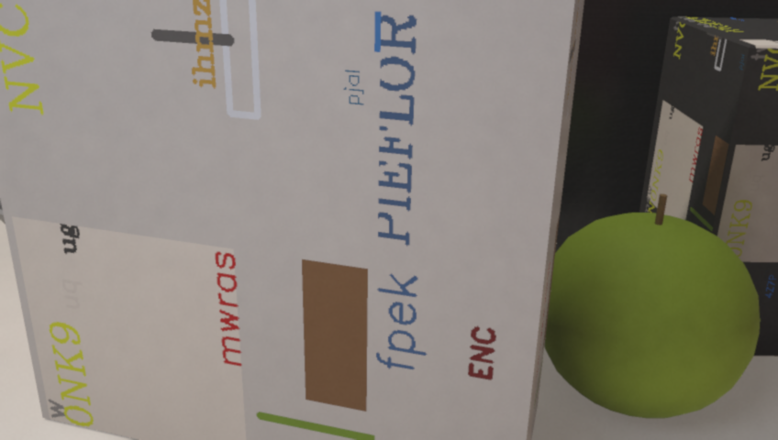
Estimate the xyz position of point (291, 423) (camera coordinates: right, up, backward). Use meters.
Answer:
(-0.029, -0.060, -0.221)

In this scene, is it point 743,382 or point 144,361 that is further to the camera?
point 743,382

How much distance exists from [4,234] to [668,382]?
33.5 centimetres

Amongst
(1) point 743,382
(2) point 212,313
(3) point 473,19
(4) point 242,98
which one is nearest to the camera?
(3) point 473,19

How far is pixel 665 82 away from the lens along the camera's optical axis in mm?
322

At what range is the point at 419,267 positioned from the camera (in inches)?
7.47

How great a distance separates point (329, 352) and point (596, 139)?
0.194m

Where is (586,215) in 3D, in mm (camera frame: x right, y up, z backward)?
(96, 2, -361)

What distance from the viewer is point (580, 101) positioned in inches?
13.37

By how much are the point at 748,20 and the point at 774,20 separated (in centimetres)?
1.2

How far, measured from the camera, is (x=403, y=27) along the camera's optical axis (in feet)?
0.553

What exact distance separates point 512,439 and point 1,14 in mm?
178

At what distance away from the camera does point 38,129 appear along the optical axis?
20.8 cm

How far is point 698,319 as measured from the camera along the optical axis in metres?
0.224

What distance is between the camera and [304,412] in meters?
0.218

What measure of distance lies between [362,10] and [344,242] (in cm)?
5.9

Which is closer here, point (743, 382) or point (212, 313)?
point (212, 313)

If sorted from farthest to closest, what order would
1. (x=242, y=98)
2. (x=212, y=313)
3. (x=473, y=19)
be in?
(x=212, y=313), (x=242, y=98), (x=473, y=19)

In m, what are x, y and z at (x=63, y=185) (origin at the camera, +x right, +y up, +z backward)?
(-0.093, 0.010, -0.212)

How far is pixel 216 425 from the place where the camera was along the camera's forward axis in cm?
23.0

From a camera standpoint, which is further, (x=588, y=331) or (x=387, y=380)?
(x=588, y=331)

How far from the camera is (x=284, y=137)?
0.187 m

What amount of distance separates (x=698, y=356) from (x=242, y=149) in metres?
0.148
